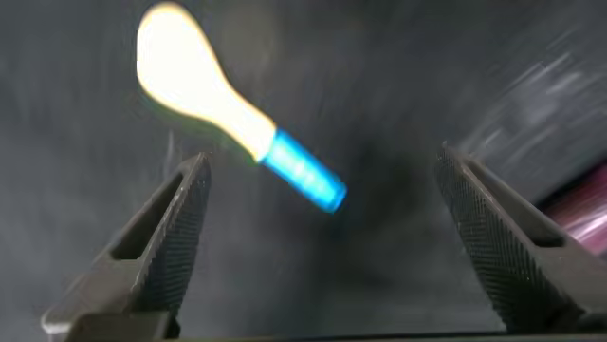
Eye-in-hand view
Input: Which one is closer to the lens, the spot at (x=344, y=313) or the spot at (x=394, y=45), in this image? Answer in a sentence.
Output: For the spot at (x=344, y=313) versus the spot at (x=394, y=45), closer to the camera is the spot at (x=394, y=45).
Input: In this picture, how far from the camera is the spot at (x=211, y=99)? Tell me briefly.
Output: The depth of the spot at (x=211, y=99) is 207 millimetres.
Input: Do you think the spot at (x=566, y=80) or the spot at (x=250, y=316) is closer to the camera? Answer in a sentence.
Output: The nearer to the camera, of the spot at (x=566, y=80) and the spot at (x=250, y=316), is the spot at (x=566, y=80).
